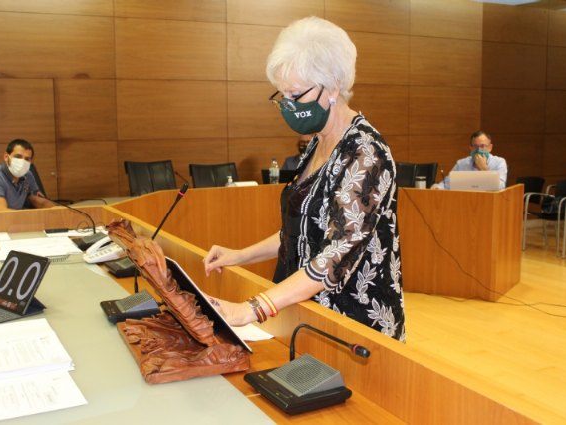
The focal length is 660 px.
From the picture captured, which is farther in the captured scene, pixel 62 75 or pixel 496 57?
pixel 496 57

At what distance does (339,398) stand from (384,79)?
7.53 meters

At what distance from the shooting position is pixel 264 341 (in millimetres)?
1696

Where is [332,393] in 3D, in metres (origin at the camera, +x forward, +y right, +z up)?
(1.27, 0.09, -0.35)

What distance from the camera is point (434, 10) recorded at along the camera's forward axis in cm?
870

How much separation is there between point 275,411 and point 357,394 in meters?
0.19

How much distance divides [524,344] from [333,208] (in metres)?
3.01

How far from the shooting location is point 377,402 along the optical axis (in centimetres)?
131

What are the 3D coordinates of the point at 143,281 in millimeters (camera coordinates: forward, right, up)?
(2444, -512, -255)

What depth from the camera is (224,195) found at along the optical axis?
5534 millimetres

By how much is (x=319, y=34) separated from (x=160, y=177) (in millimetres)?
5090

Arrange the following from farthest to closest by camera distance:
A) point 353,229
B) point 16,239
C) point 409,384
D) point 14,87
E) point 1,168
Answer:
point 14,87 > point 1,168 > point 16,239 > point 353,229 > point 409,384

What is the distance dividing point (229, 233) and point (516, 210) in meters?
2.38

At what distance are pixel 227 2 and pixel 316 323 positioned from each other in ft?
21.2

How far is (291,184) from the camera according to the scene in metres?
1.98

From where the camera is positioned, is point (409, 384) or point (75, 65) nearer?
point (409, 384)

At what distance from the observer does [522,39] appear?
9.36 m

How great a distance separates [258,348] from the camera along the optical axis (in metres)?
1.64

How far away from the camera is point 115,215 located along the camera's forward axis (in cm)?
362

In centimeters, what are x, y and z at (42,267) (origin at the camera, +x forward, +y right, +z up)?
(198, -72, -17)

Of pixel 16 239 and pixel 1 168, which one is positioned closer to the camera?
pixel 16 239

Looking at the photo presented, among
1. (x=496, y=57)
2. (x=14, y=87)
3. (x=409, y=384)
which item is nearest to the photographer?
(x=409, y=384)

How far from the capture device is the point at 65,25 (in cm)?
664
